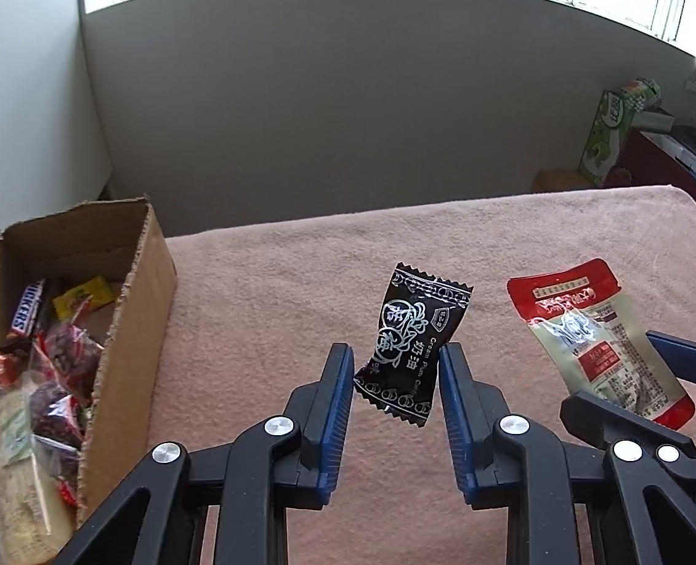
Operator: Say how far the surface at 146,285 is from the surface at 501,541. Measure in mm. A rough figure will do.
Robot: Just about 220 millimetres.
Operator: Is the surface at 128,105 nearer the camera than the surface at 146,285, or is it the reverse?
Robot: The surface at 146,285 sits closer.
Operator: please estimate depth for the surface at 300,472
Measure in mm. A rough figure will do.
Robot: It's 69 millimetres away.
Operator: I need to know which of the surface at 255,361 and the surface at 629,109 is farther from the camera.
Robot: Farther: the surface at 629,109
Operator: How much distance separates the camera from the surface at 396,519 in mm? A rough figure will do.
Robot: Estimated at 149 millimetres.
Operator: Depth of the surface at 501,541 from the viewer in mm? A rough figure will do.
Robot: About 135 millimetres.
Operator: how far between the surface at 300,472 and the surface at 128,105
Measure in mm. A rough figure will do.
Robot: Estimated: 704 millimetres.
